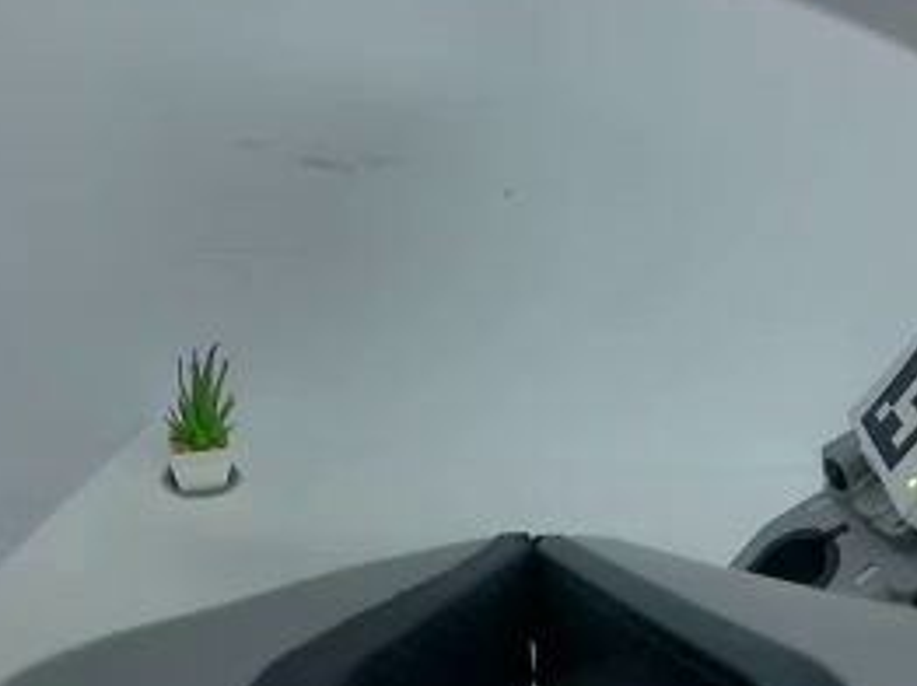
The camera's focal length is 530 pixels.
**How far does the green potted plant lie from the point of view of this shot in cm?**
around 39.4 cm

